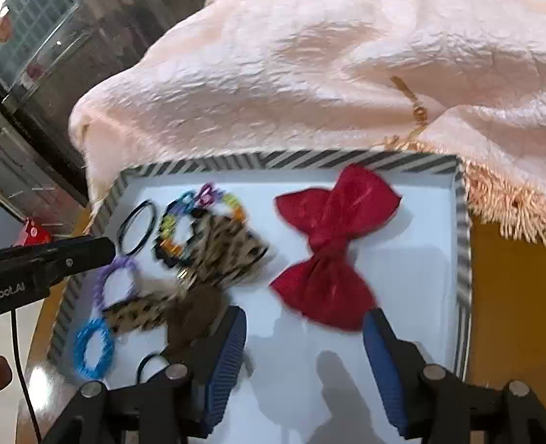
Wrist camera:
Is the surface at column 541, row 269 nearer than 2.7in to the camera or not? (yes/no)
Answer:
no
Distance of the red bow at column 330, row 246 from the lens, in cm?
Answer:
18.3
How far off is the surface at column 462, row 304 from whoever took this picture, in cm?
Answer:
12.7
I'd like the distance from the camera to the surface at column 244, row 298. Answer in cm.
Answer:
20.7
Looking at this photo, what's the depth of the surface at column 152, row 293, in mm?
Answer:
206
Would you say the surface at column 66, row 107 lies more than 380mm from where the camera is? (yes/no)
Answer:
yes
